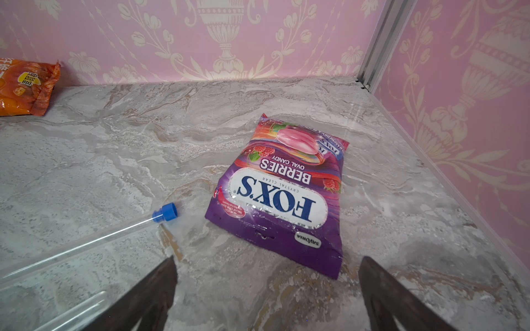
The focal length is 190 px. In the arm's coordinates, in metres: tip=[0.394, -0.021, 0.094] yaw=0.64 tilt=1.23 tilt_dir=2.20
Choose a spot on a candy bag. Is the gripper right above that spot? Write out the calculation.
Candy bag: pixel (278, 197)
Where the gripper would land: (264, 301)
Offset right in the picture ≈ 0.013 m
Offset up in the picture ≈ 0.073 m
Picture right, in the arm's axes = (cos(yaw), sin(yaw)) = (cos(0.64), sin(0.64)) = (0.802, 0.597)
Picture up, in the arm's axes = (-sin(yaw), cos(yaw)) = (-0.597, 0.802)
Move = offset right × picture right + offset up × picture up = 0.013 × (0.802, 0.597) + 0.073 × (-0.597, 0.802) = (-0.033, 0.066) m
Goal = tip + move = (0.394, -0.021) + (-0.033, 0.066) = (0.361, 0.045) m
Length of the move = √((-0.033)² + 0.066²) = 0.074 m
Lined up (within 0.02 m)? 0.074 ≥ 0.02, so no
